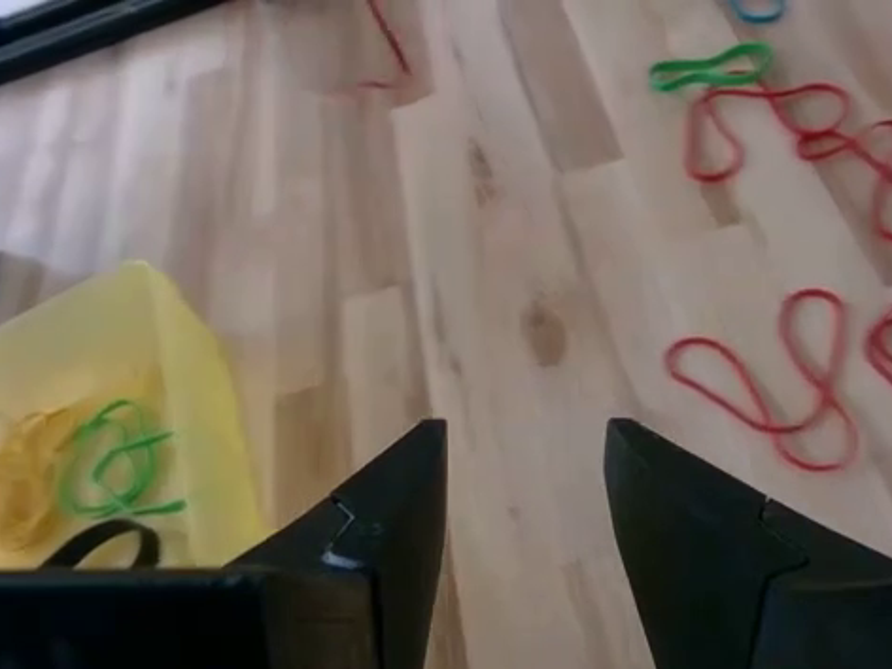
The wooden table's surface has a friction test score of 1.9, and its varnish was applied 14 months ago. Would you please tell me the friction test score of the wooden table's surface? The friction test score of the wooden table's surface is 1.9.
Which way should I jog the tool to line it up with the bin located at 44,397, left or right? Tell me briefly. Hmm, left.
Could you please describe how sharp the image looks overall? Somewhat soft and blurry
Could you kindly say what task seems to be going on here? Sorting rubber bands
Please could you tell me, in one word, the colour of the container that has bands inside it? Yellow
